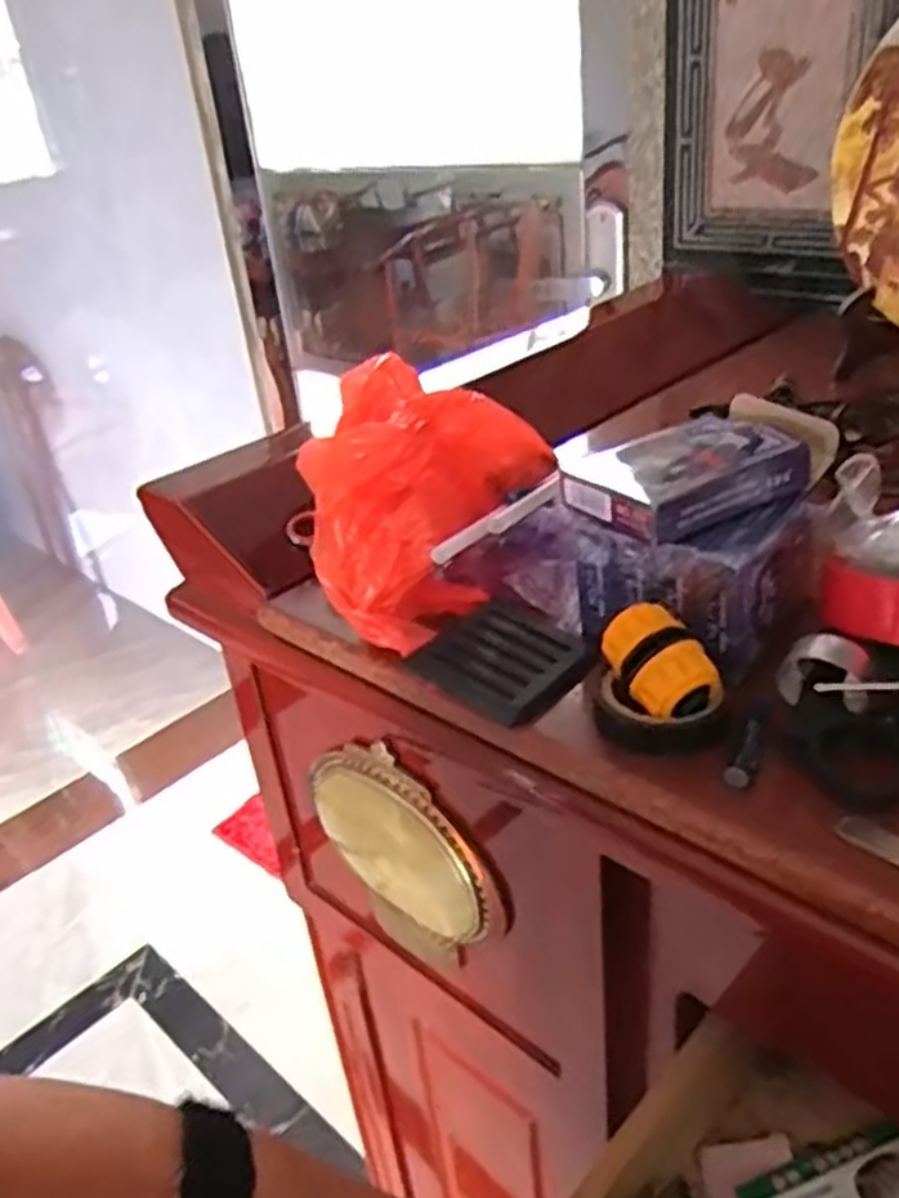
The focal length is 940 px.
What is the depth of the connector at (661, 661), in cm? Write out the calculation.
Endpoints: (625, 608), (694, 715)
True span ≈ 5.0 cm
Span in pixels = √((694 - 625)² + (715 - 608)²) = 127 px
Distance = focal length × true span / span in pixels = 940 × 5.0 / 127 = 37.0 cm
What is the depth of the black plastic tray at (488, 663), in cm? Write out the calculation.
Endpoints: (443, 625), (564, 697)
True span ≈ 6.2 cm
Span in pixels = √((564 - 443)² + (697 - 625)²) = 141 px
Distance = focal length × true span / span in pixels = 940 × 6.2 / 141 = 41.3 cm
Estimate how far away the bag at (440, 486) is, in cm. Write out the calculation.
Endpoints: (491, 398), (365, 641)
True span ≈ 13.5 cm
Span in pixels = √((491 - 365)² + (641 - 398)²) = 274 px
Distance = focal length × true span / span in pixels = 940 × 13.5 / 274 = 46.3 cm
